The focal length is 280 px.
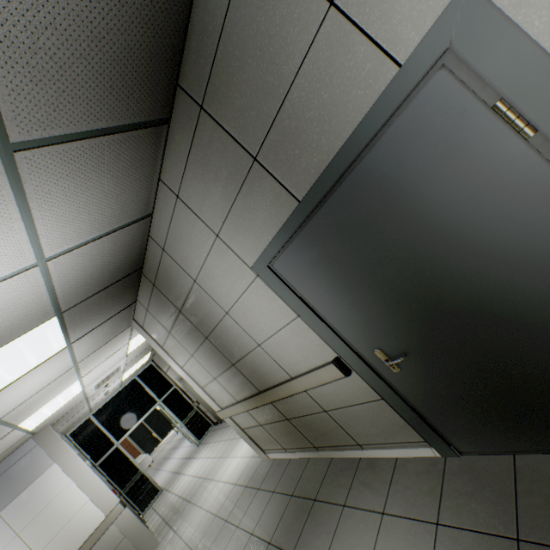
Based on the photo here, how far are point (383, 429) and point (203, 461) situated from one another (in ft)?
22.8

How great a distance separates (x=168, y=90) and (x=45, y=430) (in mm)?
7034

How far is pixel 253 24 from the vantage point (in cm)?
136

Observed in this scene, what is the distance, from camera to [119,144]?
70.0 inches

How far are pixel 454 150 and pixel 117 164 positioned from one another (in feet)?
6.54

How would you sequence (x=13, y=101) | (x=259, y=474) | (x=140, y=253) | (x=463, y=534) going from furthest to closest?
(x=259, y=474)
(x=140, y=253)
(x=463, y=534)
(x=13, y=101)

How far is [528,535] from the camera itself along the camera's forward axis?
150cm

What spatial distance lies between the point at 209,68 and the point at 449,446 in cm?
311

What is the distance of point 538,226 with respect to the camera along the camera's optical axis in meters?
1.16

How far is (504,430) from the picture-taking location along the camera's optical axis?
1.78 metres

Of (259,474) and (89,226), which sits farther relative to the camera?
(259,474)

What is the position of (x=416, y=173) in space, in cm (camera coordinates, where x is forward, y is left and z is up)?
(130, -67, 48)

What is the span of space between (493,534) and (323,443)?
189 cm

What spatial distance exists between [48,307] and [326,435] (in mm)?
3155

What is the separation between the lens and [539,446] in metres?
1.70

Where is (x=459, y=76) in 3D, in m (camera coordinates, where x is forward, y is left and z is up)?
(1.06, -0.71, 0.77)

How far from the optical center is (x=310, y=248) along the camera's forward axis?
1873mm

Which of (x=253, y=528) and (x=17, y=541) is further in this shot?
(x=17, y=541)

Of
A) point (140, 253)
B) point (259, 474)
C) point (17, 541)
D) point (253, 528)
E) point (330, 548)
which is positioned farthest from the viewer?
point (17, 541)

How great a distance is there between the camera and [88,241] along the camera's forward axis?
229 centimetres

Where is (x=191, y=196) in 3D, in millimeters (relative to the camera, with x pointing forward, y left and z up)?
(2285, 696, 653)

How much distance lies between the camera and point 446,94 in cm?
110

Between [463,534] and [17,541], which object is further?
[17,541]
